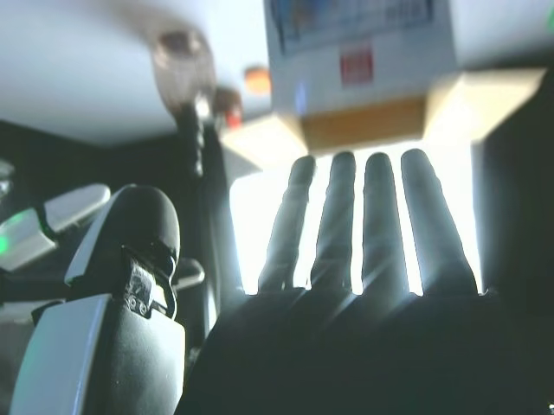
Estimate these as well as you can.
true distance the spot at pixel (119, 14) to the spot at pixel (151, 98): 196 mm
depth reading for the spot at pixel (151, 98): 492 mm
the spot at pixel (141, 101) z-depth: 500 mm
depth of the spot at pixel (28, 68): 380 mm
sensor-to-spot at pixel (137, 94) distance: 477 mm
